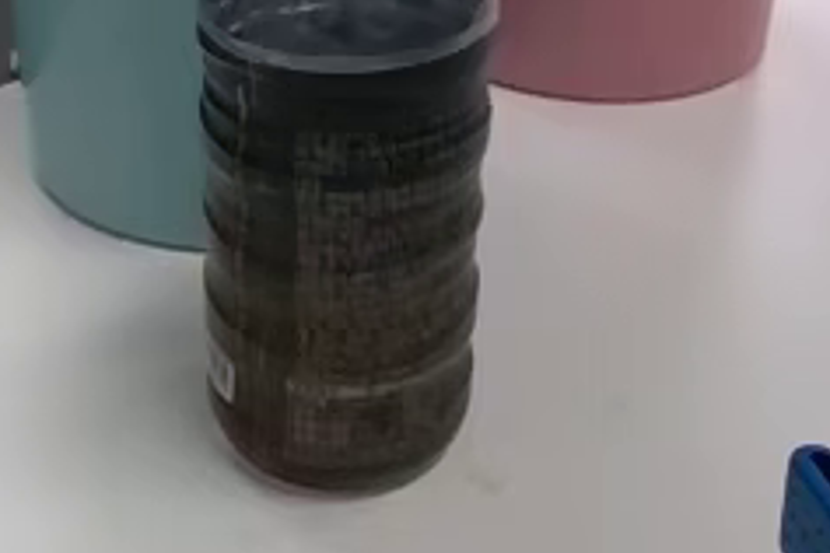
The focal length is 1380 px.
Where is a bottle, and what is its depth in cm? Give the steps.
Location: (344, 106)
Edge pixels: (201, 103), (488, 103)
Size in pixels = 488 - 201 = 287 px
True size: about 6.5 cm
Distance = focal length * true size / size in pixels = 1380 * 6.5 / 287 = 31.3 cm
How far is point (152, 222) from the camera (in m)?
0.44
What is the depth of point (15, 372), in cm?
38.7
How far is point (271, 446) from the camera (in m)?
0.34
